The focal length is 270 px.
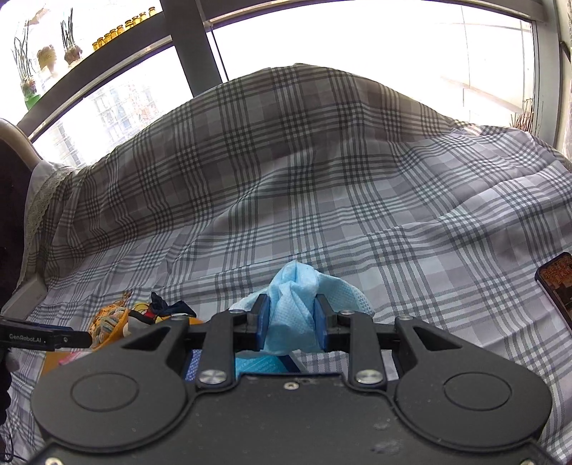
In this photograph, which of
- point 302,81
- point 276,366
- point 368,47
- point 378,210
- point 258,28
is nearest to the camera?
point 276,366

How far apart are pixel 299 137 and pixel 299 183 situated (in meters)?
0.079

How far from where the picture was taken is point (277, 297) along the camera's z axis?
0.128 metres

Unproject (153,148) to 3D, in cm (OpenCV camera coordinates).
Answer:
(-26.8, -16.6, 44.5)

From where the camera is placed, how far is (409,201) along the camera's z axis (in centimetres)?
36.6

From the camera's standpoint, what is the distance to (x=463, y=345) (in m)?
0.064

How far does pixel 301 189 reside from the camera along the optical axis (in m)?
0.443

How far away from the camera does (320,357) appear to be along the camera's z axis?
0.759 feet

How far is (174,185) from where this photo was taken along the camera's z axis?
463mm

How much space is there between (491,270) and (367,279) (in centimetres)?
15.0

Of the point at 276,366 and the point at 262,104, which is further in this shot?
the point at 262,104

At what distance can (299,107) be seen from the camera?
0.413 m

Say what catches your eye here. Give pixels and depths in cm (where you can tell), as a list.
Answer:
- crumpled light blue face mask (297, 308): 12.1 cm
- phone (558, 283)

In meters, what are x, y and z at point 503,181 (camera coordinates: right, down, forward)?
(0.299, -0.076, 0.287)

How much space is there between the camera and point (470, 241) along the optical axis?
270 mm

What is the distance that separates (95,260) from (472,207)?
2.388 feet

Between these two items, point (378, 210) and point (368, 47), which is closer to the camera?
point (378, 210)

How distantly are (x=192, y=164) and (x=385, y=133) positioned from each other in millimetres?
357
